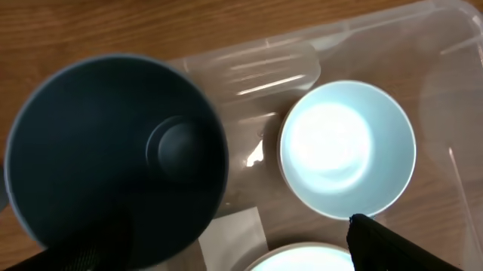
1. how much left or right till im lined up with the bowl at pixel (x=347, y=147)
0.109 m to the right.
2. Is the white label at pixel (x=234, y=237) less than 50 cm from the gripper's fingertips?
Yes.
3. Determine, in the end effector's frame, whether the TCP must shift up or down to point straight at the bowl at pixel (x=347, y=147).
Down.
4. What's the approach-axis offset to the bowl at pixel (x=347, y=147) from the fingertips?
0.151 m.
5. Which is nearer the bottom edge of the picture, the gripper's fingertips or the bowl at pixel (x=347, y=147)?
The gripper's fingertips.
